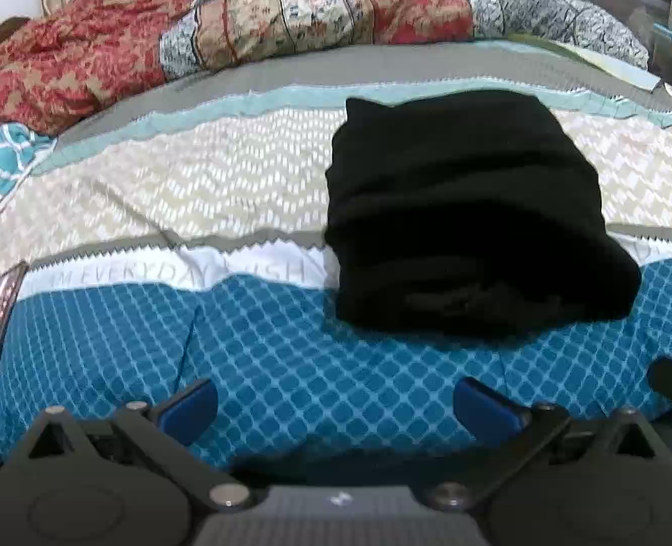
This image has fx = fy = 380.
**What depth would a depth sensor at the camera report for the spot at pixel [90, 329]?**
Approximately 9.3 inches

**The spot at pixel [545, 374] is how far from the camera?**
Approximately 7.4 inches

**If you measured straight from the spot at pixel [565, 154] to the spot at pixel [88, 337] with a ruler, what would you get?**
Approximately 13.9 inches

